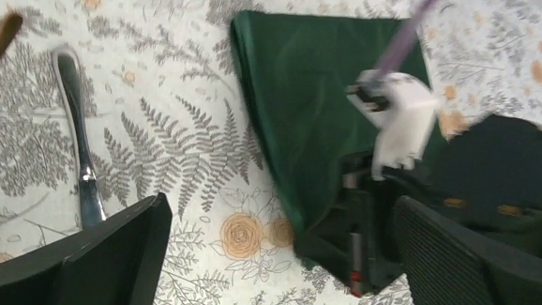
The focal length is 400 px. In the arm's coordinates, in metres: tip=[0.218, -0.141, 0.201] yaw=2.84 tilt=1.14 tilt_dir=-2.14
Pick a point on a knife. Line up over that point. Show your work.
Knife: at (63, 55)
Where the gripper would land: (155, 214)
Offset right in the picture ~ -0.075 m
Offset up in the picture ~ 0.115 m
Picture right, in the arm's axes = (cos(yaw), sin(yaw)) = (cos(2.84), sin(2.84)) = (-0.955, 0.297)
Picture up, in the arm's axes = (-sin(yaw), cos(yaw)) = (-0.297, -0.955)
Move = offset right * picture right + offset up * picture up = -0.075 * (-0.955, 0.297) + 0.115 * (-0.297, -0.955) = (0.037, -0.132) m
New position = tip + move = (0.218, -0.141) + (0.037, -0.132) = (0.255, -0.273) m
Length of the move = sqrt(0.037**2 + (-0.132)**2) = 0.137 m
Already lined up (within 0.02 m)? 0.137 >= 0.02, so no
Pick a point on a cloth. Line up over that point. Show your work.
Cloth: at (304, 55)
Where the gripper would land: (155, 214)
Offset right in the picture ~ 0.134 m
Offset up in the picture ~ 0.160 m
Picture right, in the arm's axes = (cos(yaw), sin(yaw)) = (cos(2.84), sin(2.84)) = (-0.955, 0.297)
Picture up, in the arm's axes = (-sin(yaw), cos(yaw)) = (-0.297, -0.955)
Move = offset right * picture right + offset up * picture up = 0.134 * (-0.955, 0.297) + 0.160 * (-0.297, -0.955) = (-0.175, -0.113) m
New position = tip + move = (0.218, -0.141) + (-0.175, -0.113) = (0.043, -0.254) m
Length of the move = sqrt((-0.175)**2 + (-0.113)**2) = 0.208 m
Already lined up (within 0.02 m)? 0.208 >= 0.02, so no
